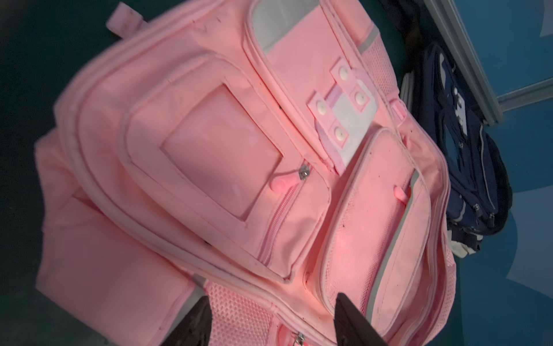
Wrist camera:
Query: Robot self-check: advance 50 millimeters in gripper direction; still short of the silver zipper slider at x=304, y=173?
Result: yes
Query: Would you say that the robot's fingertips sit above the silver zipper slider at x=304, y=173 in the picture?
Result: no
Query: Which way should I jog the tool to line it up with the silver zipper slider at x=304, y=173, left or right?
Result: right
